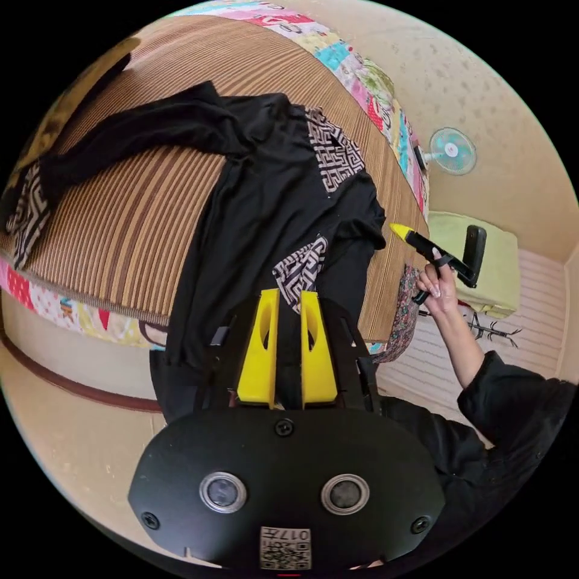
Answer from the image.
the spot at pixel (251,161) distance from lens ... 0.223 m
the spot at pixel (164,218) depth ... 0.181 m
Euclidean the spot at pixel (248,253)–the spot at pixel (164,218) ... 0.136 m
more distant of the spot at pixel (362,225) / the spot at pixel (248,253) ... the spot at pixel (362,225)
